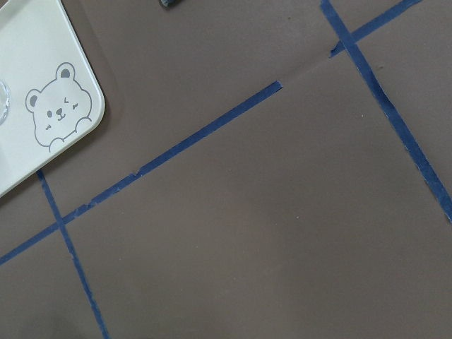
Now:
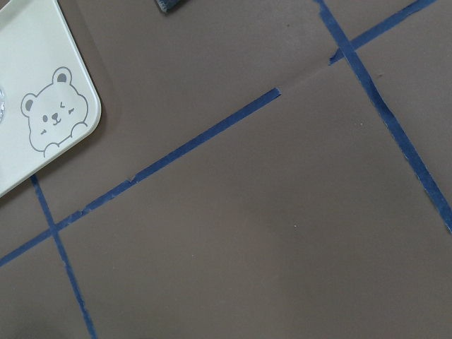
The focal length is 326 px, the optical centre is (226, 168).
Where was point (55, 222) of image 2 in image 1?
[62, 215]
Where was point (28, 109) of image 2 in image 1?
[33, 105]
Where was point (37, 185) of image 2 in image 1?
[43, 179]
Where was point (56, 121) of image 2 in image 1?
[61, 116]
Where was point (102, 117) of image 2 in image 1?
[105, 112]
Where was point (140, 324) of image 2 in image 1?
[146, 314]
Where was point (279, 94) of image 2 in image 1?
[280, 87]
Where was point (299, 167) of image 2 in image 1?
[301, 159]
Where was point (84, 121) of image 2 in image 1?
[88, 116]
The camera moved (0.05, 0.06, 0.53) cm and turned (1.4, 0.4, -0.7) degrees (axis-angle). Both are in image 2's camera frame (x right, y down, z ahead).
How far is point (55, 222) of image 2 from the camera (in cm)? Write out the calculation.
Match in image 1: (62, 215)
Lens distortion: small
Corrected for the turn = (62, 215) rotated by (-1.4, -0.4, 0.7) degrees = (58, 221)
Shift in x = 58 − 55 = 3 px, too small to triangulate
Depth by eye ≈ 41.3 cm
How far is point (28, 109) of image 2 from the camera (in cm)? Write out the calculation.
Match in image 1: (33, 105)
Lens distortion: small
Corrected for the turn = (33, 105) rotated by (-1.4, -0.4, 0.7) degrees = (32, 111)
Shift in x = 32 − 28 = 4 px, too small to triangulate
Depth by eye ≈ 43.0 cm
